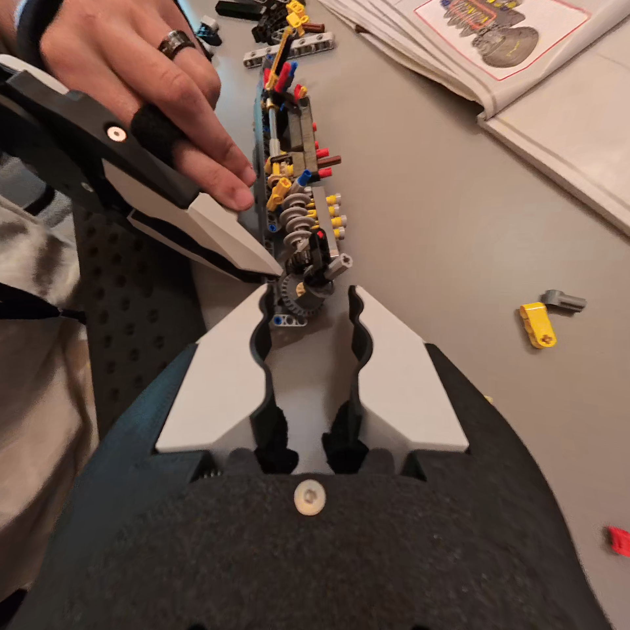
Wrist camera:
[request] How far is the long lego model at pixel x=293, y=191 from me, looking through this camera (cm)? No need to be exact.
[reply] Somewhere near 16 cm.
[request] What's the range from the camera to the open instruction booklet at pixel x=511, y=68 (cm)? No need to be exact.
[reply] Roughly 16 cm.
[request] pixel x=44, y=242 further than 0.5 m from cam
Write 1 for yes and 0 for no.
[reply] 0
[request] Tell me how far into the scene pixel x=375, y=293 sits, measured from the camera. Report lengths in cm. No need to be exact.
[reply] Somewhere near 17 cm.
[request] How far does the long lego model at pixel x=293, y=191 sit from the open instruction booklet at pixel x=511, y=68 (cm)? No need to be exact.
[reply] About 15 cm.
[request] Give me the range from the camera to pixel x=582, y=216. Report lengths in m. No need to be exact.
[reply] Around 0.14 m.
